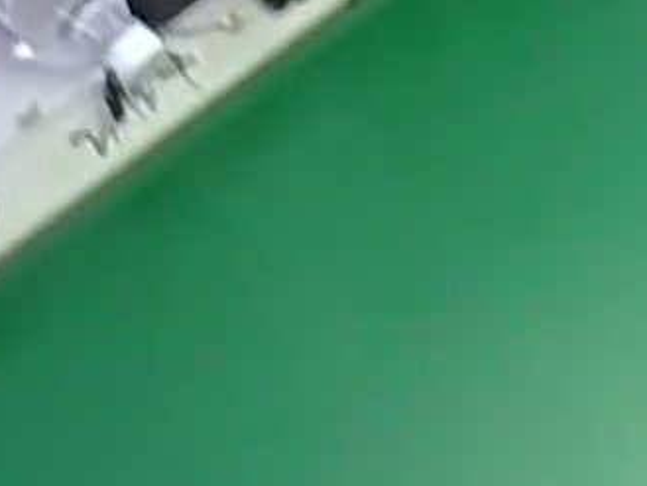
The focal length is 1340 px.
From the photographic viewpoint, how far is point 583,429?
85.7cm

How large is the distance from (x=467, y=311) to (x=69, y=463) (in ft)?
0.888

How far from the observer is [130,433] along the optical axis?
73.1 cm

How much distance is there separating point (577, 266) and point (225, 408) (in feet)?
0.829

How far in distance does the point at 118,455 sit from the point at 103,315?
78mm

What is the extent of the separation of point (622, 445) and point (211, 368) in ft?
0.898

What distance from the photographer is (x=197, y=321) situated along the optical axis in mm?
765

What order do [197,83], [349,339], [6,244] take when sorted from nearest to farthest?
1. [6,244]
2. [197,83]
3. [349,339]

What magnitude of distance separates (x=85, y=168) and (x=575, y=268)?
13.23 inches

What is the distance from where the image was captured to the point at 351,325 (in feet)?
2.679

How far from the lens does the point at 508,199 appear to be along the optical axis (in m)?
0.863

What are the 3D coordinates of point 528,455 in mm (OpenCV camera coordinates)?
(127, 132, 845)

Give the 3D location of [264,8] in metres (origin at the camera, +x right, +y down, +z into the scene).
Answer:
(-0.034, -0.134, 0.767)

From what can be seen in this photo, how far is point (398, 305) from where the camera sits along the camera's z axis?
2.729 feet

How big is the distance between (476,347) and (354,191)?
12.4 centimetres

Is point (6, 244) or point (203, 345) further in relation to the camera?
point (203, 345)

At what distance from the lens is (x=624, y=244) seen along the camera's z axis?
874 mm

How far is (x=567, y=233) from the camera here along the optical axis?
86.9cm

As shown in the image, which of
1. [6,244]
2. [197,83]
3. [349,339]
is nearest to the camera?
[6,244]

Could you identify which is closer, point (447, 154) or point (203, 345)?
point (203, 345)

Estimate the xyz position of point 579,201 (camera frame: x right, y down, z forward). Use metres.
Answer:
(0.163, -0.026, 0.871)

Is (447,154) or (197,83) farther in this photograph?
(447,154)

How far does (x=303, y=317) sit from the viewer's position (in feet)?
2.636
